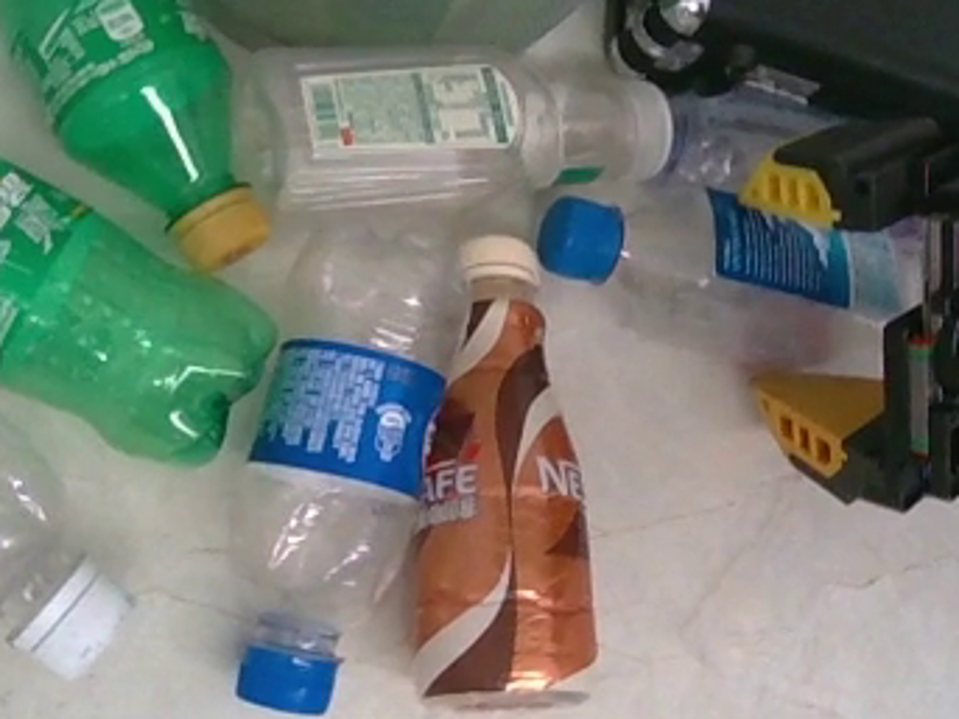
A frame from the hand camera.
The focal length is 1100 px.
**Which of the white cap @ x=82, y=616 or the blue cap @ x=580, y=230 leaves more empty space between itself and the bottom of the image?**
The blue cap

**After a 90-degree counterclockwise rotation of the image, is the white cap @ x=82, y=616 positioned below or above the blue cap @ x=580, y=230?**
Below

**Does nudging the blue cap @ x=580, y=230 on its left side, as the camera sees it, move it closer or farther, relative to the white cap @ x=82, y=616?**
Farther

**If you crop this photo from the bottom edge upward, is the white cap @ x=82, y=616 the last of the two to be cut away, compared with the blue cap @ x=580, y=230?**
No

